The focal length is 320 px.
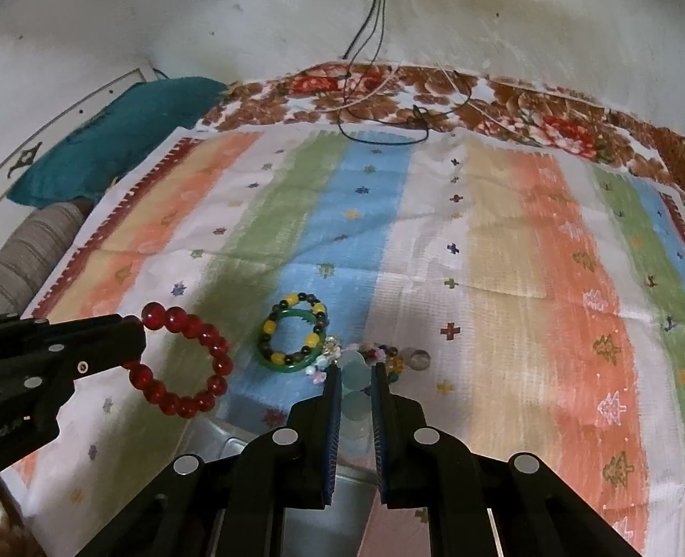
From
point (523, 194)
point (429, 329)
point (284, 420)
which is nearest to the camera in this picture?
point (284, 420)

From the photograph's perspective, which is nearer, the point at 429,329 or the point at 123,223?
the point at 429,329

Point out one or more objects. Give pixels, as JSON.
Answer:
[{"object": "red bead bracelet", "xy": [188, 359]}, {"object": "clear box", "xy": [327, 537]}, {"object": "yellow-and-dark bead bracelet", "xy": [292, 331]}]

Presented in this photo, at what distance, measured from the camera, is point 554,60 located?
0.59 meters

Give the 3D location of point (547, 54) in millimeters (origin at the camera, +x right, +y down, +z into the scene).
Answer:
(544, -631, 583)

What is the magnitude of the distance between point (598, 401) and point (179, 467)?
0.34 meters

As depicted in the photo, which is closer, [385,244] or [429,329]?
[429,329]

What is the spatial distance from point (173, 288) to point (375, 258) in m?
0.26

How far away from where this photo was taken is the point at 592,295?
0.31 meters

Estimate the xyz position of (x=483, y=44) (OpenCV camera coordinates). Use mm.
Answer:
(368, -647, 641)

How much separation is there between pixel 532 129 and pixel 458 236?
46.3 cm

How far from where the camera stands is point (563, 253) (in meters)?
0.35

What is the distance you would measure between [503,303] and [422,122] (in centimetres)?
50.0

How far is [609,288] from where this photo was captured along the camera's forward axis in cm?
31.1

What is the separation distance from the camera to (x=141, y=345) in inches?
4.97

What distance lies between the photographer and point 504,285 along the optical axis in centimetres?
32.9

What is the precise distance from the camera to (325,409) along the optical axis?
8.8 cm

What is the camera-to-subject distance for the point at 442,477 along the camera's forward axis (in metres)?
0.06
